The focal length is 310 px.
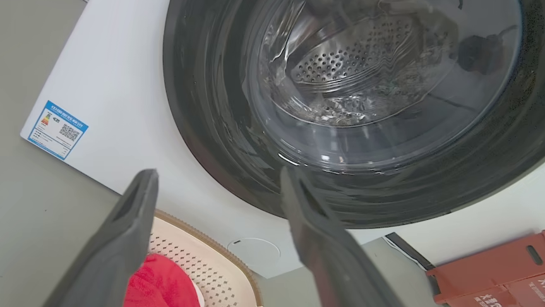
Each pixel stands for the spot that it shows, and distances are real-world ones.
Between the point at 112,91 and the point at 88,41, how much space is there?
0.078 meters

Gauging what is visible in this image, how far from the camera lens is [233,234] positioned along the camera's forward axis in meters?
0.656

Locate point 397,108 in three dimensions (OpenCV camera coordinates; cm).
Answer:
(18.0, -6.6, 48.2)

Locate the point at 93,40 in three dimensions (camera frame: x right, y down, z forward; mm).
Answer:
(-235, -150, 370)

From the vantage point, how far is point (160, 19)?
34.9 centimetres

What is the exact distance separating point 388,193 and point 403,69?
18.2 cm

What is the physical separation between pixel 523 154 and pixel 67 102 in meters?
0.638

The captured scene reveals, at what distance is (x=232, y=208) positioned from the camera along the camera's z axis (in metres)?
0.593

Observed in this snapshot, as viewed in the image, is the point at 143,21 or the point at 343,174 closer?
the point at 143,21

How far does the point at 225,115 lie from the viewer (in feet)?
1.382

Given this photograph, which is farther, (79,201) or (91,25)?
(79,201)

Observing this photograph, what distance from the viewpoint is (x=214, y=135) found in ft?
1.428

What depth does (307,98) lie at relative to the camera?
465 millimetres

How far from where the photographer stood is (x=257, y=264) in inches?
28.92

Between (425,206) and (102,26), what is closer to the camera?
(102,26)

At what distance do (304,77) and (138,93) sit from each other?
0.240 metres

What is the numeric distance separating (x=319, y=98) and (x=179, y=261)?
37.5 cm

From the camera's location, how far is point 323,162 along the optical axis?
0.494 metres

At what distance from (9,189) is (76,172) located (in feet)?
0.391

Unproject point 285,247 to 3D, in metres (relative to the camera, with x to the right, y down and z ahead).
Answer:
(0.024, 0.194, 0.672)

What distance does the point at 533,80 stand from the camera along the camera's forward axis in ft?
1.239
